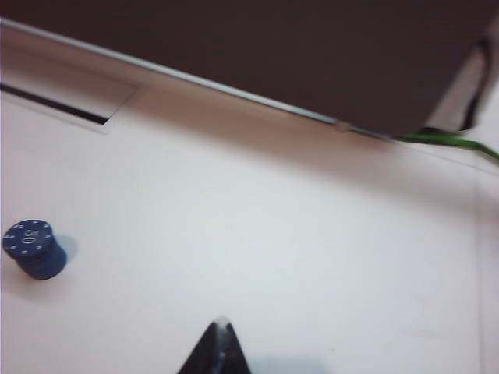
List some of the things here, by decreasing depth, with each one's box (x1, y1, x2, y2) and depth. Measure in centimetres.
- green cable: [391, 133, 499, 162], 54.4 cm
- blue cylindrical weight: [2, 220, 66, 280], 33.2 cm

